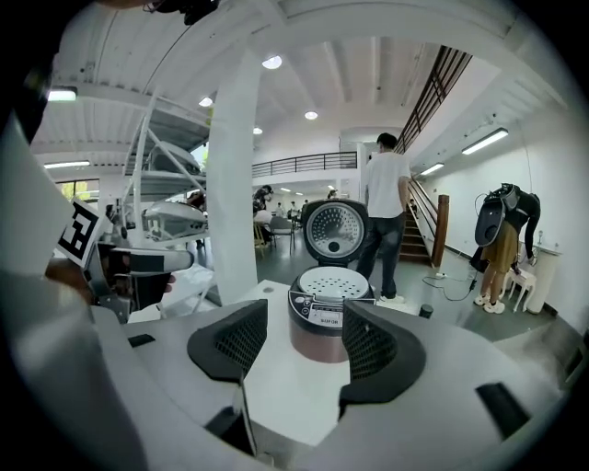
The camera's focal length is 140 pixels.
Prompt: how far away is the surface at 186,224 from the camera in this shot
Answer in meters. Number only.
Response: 0.804

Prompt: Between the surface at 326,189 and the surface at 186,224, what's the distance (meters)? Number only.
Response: 5.784

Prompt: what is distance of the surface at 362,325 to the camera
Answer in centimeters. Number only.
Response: 6.6

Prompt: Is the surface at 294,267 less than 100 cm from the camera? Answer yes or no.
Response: no

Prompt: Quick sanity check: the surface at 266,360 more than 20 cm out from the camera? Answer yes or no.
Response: yes

